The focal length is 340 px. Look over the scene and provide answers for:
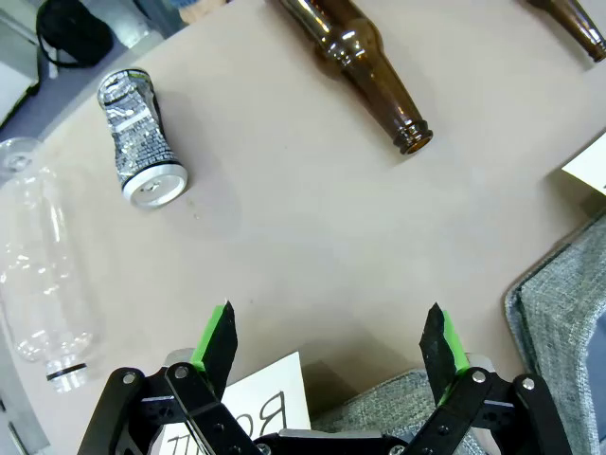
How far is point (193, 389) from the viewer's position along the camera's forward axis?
8.6 cm

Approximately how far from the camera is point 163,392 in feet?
0.29

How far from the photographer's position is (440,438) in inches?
2.76

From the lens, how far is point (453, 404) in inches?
3.14

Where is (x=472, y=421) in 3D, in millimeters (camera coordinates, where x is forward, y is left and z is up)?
(74, -42, -46)

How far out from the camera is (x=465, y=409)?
78 millimetres

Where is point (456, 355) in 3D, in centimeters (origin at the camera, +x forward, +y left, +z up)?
(10.2, -4.9, -3.7)

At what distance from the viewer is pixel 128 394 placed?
0.267 ft

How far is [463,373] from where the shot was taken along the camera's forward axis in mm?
95

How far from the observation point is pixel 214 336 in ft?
0.37

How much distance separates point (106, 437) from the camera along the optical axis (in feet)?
0.22

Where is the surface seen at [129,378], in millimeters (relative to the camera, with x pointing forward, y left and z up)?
(87, 54, -40)
